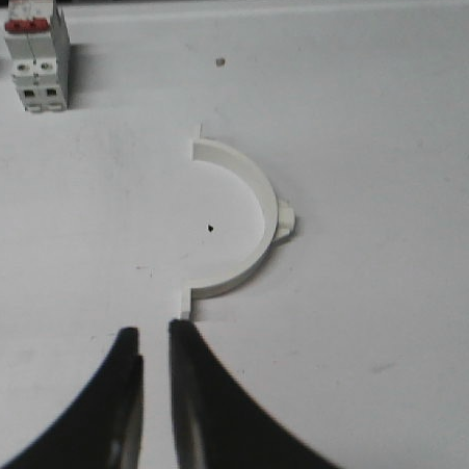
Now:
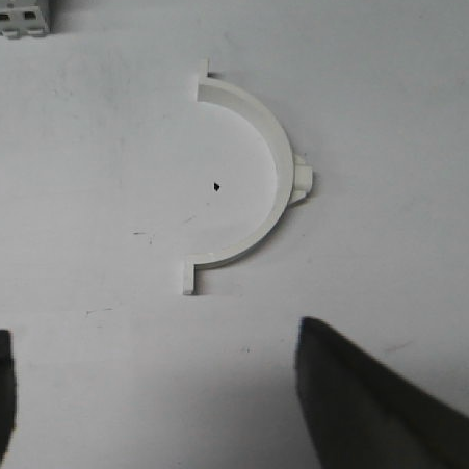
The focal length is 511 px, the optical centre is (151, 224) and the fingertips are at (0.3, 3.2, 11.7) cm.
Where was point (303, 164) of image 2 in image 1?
[285, 207]
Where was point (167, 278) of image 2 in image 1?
[166, 305]
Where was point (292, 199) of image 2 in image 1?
[278, 235]
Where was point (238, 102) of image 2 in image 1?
[228, 159]
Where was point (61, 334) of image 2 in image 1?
[67, 357]
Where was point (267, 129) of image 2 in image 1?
[254, 181]
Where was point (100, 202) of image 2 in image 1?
[106, 242]
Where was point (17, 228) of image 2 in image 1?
[30, 264]
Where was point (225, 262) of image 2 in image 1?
[219, 291]
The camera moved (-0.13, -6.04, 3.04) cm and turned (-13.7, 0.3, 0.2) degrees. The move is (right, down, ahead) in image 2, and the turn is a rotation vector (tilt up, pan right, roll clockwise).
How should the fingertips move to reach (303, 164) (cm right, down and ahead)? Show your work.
Same point in image 1: (285, 207)
Lens distortion: small
With the camera's turn undone = (285, 207) rotated by (13.7, -0.3, -0.2) degrees = (287, 81)
Disparity in y = 81 - 164 = -83 px
Pixels from centre = 81 - 224 = -143 px
Depth = (focal length * move down - pixels from centre * move ahead) / disparity = (511 * (-6.04) - (-143) * 3.04) / (-83) = (-3086.44 - (-434.72)) / (-83) = -2651.72 / (-83) = 31.9 cm
Right of the camera = (x - centre x) * depth / focal length = (303 - 151) * 31.9 / 511 = 9.5 cm
Down from the camera = (y - centre y) * depth / focal length = (164 - 224) * 31.9 / 511 = -3.7 cm
From the fingertips = (right, down, depth) - fingertips = (9.5, -3.7, 31.9) - (0.3, 3.2, 11.7) = (9.2, -6.9, 20.2) cm
Between the fingers? no
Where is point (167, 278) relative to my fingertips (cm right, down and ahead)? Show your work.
Same point in image 1: (166, 305)
Lens distortion: small
With the camera's turn undone = (166, 305) rotated by (13.7, -0.3, -0.2) degrees = (163, 182)
Disparity in y = 182 - 278 = -96 px
Pixels from centre = 182 - 224 = -42 px
Depth = (focal length * move down - pixels from centre * move ahead) / disparity = (511 * (-6.04) - (-42) * 3.04) / (-96) = (-3086.44 - (-127.68)) / (-96) = -2958.76 / (-96) = 30.8 cm
Right of the camera = (x - centre x) * depth / focal length = (167 - 151) * 30.8 / 511 = 1.0 cm
Down from the camera = (y - centre y) * depth / focal length = (278 - 224) * 30.8 / 511 = 3.3 cm
From the fingertips = (right, down, depth) - fingertips = (1.0, 3.3, 30.8) - (0.3, 3.2, 11.7) = (0.7, 0.1, 19.1) cm
Between the fingers? no
